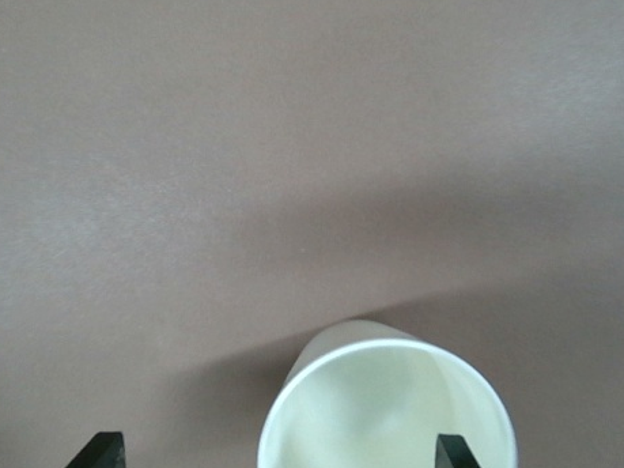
(1) Find out if the cup at (377, 463) is farther than 4 in from the camera
A: Yes B: No
Solution: A
(2) Find out if point (248, 203) is farther than 20 in from the camera
A: No B: Yes
Solution: A
(3) Find out if point (121, 95) is farther than 20 in from the camera
A: No B: Yes
Solution: A
(4) Find out if point (399, 245) is farther than 4 in from the camera
A: Yes B: No
Solution: A
